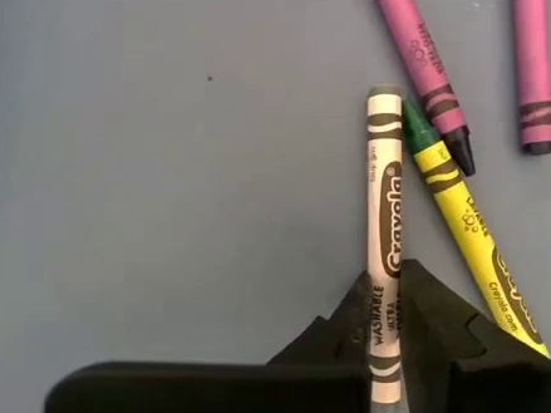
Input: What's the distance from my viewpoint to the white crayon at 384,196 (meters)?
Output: 0.097 meters
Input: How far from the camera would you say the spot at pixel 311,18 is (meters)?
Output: 0.102 meters
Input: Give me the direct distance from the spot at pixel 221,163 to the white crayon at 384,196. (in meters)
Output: 0.041 meters
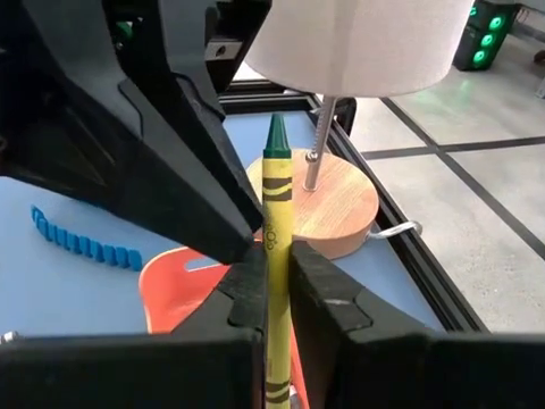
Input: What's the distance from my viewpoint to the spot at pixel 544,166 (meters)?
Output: 2.087 meters
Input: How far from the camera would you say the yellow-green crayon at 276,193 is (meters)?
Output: 0.101 meters
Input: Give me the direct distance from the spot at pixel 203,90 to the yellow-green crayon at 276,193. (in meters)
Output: 0.040 meters
